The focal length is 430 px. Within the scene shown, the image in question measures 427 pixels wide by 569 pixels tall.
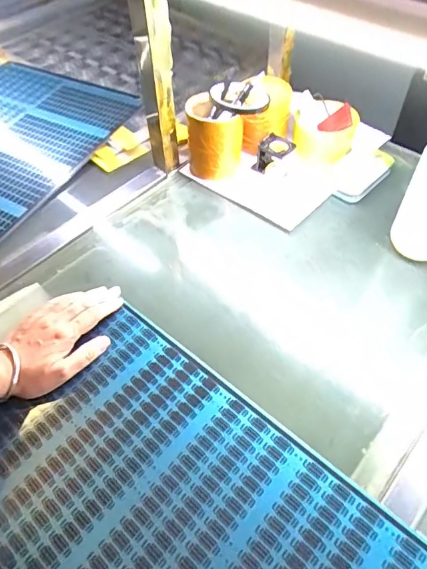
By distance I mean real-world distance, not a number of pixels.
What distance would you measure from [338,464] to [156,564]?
185mm

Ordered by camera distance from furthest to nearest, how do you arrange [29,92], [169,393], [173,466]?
[29,92], [169,393], [173,466]

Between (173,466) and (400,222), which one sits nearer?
(173,466)

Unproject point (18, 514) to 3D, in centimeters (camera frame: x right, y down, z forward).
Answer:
(-17.5, 20.7, 38.4)

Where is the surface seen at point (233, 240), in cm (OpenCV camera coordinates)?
(2.7, -6.0, 58.5)

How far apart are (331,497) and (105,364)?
26.3 cm

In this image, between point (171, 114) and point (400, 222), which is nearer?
point (400, 222)

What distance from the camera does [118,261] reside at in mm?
580

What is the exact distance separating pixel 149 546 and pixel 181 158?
0.546 metres

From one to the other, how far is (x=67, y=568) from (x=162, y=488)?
0.097m

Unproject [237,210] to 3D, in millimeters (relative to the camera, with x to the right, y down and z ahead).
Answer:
(36, -110, 631)

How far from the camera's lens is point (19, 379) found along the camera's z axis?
438mm

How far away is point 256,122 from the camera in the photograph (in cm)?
64.8

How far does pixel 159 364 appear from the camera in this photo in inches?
18.56

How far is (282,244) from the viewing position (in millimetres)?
585

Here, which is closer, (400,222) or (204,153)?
(400,222)

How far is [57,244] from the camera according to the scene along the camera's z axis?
1.940 ft

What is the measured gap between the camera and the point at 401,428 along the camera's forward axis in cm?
42.9

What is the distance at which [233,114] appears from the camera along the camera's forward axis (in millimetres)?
613

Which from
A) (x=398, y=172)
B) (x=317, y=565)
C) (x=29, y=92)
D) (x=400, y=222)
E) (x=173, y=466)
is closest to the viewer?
(x=317, y=565)

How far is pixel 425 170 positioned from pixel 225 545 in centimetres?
44.1

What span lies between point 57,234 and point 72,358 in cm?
22.5

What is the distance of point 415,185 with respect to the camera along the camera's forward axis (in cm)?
50.8
